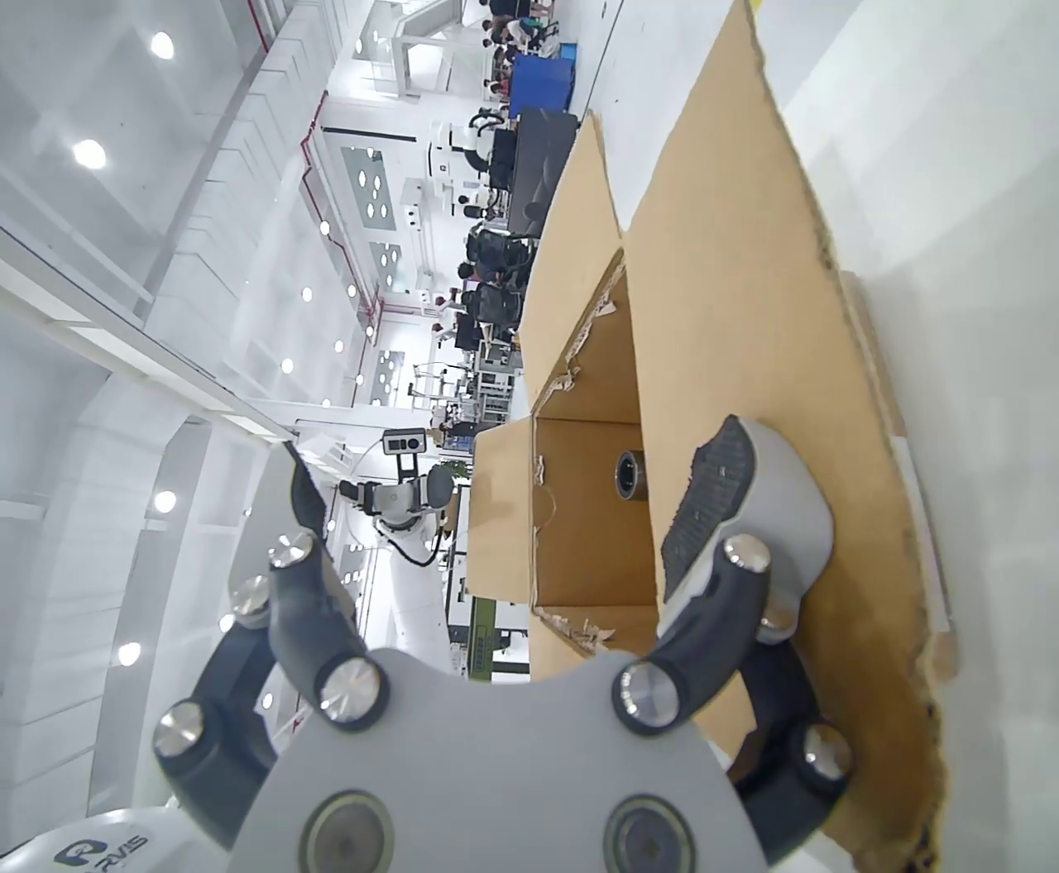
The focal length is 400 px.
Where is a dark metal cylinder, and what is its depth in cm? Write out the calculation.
Pixel: (630, 474)
Edge pixels: (631, 450), (631, 499)
Size in the image = 499 - 450 = 49 px
Actual size: about 5.4 cm
Depth = focal length * actual size / size in the image = 400 * 5.4 / 49 = 44.1 cm
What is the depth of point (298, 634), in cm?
6.5
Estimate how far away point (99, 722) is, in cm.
297.8
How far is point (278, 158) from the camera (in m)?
4.28
